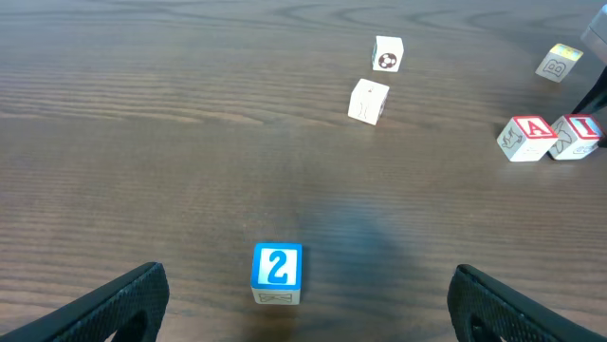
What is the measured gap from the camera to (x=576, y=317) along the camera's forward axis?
202 mm

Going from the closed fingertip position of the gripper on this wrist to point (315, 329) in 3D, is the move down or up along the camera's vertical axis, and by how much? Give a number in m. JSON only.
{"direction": "down", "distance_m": 0.066}

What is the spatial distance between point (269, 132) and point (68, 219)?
18.0 centimetres

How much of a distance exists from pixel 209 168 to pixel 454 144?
0.234m

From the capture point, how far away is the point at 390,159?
0.286 m

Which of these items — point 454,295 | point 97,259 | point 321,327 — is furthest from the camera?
point 97,259

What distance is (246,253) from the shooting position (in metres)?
0.224

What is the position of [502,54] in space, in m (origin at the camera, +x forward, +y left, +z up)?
(0.411, -0.265, 0.157)

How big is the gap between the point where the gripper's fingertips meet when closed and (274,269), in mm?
95

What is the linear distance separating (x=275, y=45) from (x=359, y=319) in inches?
13.46

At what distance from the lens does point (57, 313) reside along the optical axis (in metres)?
0.062

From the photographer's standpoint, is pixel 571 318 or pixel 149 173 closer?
pixel 571 318

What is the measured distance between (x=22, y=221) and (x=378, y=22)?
0.474 metres

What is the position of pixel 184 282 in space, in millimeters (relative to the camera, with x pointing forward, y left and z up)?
(209, 83, -76)

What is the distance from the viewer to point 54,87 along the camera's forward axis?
1.104ft

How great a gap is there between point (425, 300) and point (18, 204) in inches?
12.51

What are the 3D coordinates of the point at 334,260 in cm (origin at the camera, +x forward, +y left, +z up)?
(22.2, -2.1, -6.4)

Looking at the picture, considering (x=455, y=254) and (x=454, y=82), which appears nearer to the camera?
(x=455, y=254)

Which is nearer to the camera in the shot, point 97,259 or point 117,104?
point 97,259

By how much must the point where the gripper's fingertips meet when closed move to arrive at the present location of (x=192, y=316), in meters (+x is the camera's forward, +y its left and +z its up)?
(0.100, 0.072, -0.059)

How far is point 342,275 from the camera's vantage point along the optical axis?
215 millimetres

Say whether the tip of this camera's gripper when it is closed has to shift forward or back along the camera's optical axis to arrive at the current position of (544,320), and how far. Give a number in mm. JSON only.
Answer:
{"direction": "back", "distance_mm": 34}

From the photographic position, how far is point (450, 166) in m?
0.282

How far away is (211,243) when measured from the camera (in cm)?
22.8

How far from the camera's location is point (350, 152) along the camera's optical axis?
290 millimetres

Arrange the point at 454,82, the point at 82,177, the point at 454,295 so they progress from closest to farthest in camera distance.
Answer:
the point at 454,295
the point at 82,177
the point at 454,82

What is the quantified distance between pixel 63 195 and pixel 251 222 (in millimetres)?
158
